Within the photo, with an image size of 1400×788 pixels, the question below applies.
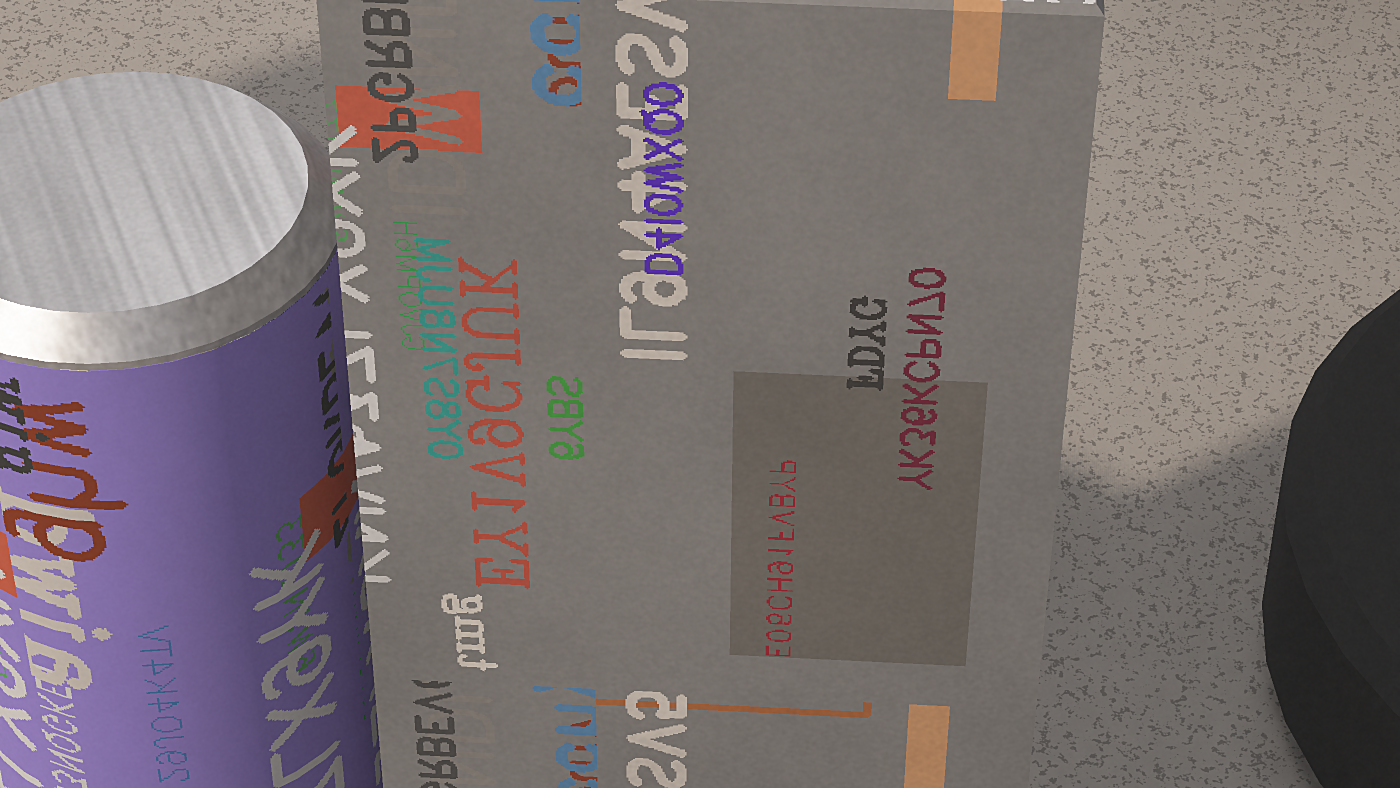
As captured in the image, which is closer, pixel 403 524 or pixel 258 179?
pixel 403 524

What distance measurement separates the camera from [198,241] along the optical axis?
0.39 meters

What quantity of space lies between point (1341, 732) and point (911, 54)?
0.666 feet

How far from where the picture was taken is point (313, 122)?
629 millimetres

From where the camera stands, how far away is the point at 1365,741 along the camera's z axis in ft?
1.60

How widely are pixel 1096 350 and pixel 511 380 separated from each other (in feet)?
0.81

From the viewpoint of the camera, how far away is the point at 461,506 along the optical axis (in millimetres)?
364

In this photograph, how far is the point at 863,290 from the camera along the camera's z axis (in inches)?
13.41

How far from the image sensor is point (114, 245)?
39.0 centimetres

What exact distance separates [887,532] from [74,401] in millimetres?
93

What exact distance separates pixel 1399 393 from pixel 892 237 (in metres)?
0.21

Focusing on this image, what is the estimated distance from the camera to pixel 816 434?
1.160ft

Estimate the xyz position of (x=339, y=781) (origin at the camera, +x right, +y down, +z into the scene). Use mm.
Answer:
(-46, 50, 443)

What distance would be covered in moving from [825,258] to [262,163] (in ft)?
0.30

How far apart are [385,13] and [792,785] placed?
0.11 meters

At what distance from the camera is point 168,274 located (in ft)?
1.27

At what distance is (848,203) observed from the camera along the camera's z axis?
333 millimetres

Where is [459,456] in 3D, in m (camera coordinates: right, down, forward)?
(-0.025, 0.007, 0.359)

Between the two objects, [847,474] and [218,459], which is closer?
[847,474]

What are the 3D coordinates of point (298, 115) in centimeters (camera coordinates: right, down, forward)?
(-7.3, -5.1, 63.1)

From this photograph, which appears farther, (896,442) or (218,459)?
(218,459)
